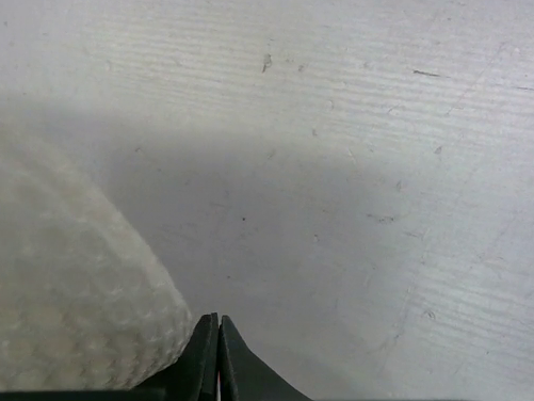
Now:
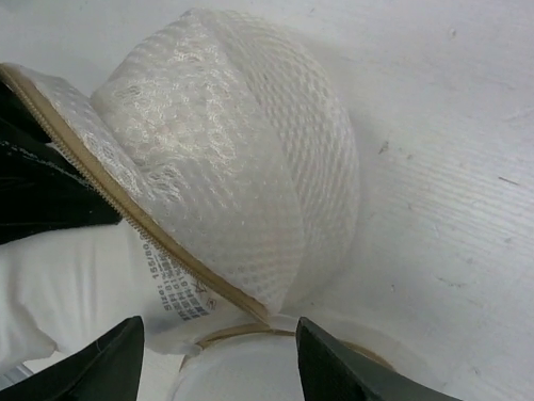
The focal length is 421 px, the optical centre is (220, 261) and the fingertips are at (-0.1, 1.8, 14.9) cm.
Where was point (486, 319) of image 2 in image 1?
[430, 252]
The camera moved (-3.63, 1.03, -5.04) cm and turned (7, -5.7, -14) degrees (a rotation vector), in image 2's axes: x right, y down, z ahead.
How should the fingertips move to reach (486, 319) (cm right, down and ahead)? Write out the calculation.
Same point in image 1: (430, 252)
Lens distortion: small
Without the rotation = (430, 252) rotated by (-7, 5.7, 14) degrees = (477, 364)
Disparity in y = 364 - 319 = 45 px
Pixels from centre = 364 - 261 = 103 px
Depth = (focal length * move down - pixels from centre * move ahead) / disparity = (421 * 1.03 - 103 * (-5.04)) / 45 = (433.63 - (-519.12)) / 45 = 952.75 / 45 = 21.2 cm
Right of the camera ≈ 13.6 cm
Down from the camera ≈ 2.9 cm
Offset = (right, down, depth) - fingertips = (13.6, 2.9, 21.2) - (-0.1, 1.8, 14.9) = (13.7, 1.1, 6.3) cm
Is that point where the fingertips would close? no
